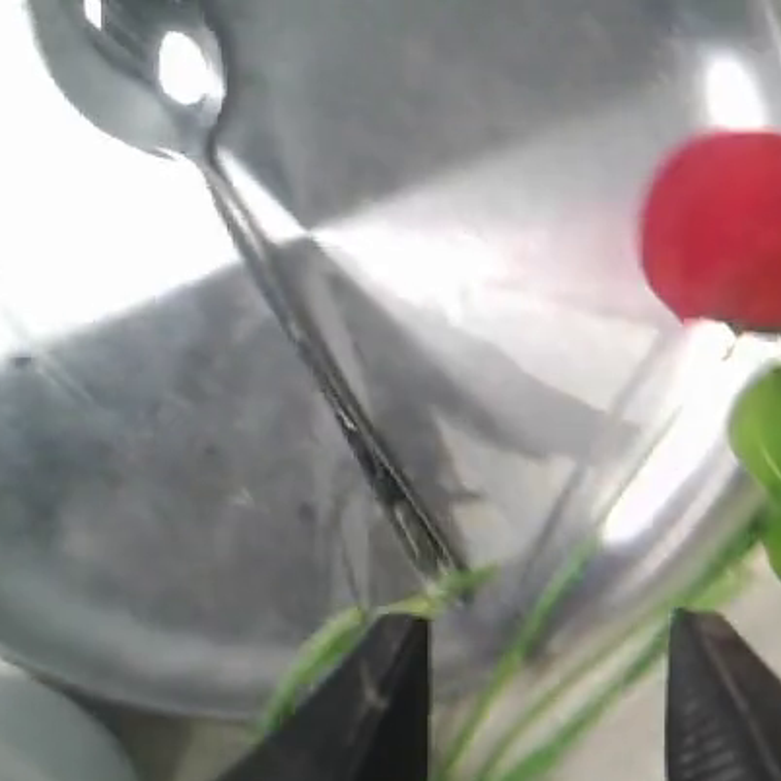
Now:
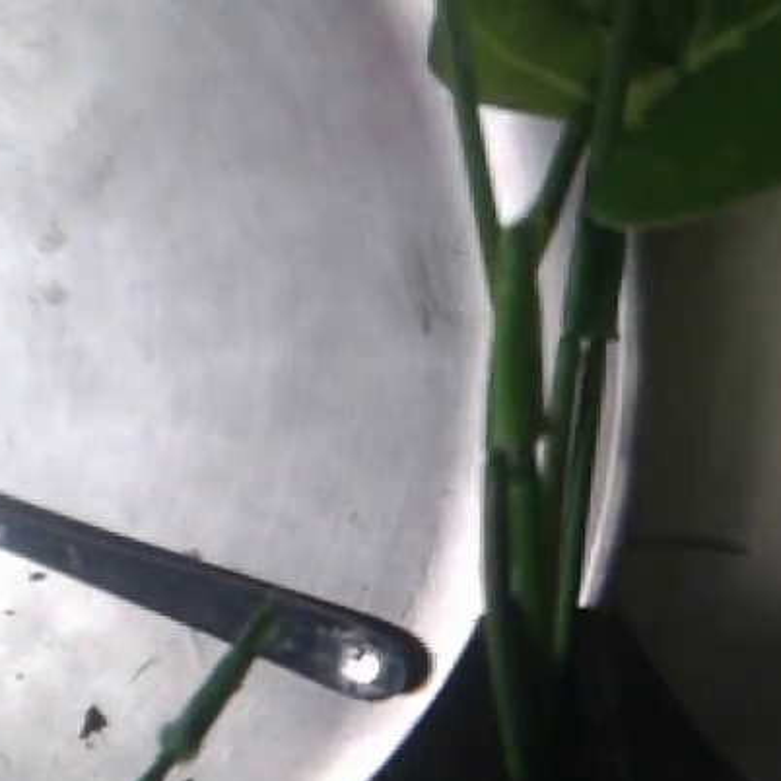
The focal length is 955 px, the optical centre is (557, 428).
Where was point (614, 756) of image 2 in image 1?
on the gripper
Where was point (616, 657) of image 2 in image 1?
on the gripper
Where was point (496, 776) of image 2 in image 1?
on the gripper
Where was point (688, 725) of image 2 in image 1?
on the gripper
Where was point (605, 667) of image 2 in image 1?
on the gripper
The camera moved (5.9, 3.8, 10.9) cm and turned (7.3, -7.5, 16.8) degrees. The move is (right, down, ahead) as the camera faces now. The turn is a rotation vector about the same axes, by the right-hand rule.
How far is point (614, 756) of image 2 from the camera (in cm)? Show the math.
In image 1: it moves with the camera, so can't triangulate
Estimated depth ≈ 8.5 cm
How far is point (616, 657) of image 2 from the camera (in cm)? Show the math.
In image 1: it moves with the camera, so can't triangulate
Estimated depth ≈ 10.2 cm
